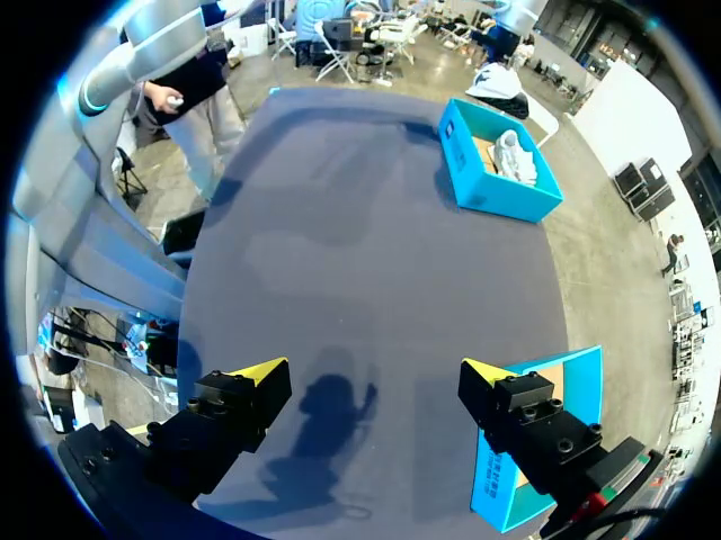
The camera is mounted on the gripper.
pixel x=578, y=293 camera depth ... 1548 mm
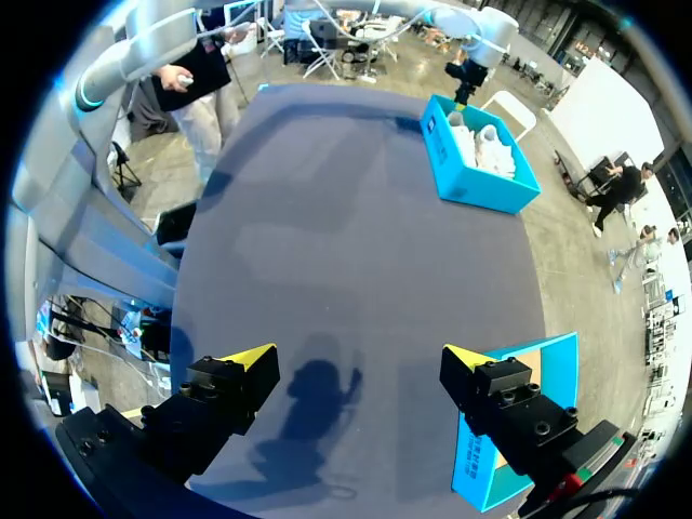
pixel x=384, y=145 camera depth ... 621 mm
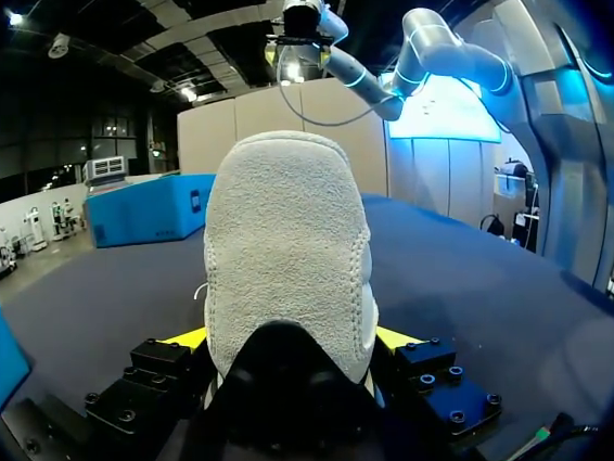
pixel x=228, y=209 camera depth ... 81 mm
